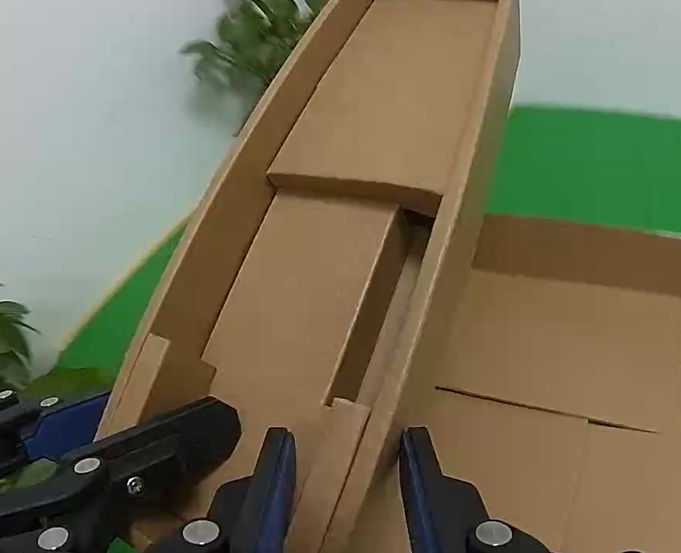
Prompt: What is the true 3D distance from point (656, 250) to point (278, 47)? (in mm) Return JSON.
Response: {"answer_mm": 791}

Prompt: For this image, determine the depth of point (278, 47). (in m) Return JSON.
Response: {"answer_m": 0.901}

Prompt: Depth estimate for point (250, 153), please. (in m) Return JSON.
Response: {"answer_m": 0.207}

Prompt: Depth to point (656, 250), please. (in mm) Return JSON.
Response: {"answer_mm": 441}

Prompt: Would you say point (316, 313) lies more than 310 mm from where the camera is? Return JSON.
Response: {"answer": false}

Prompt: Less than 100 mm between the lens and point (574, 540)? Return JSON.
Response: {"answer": false}

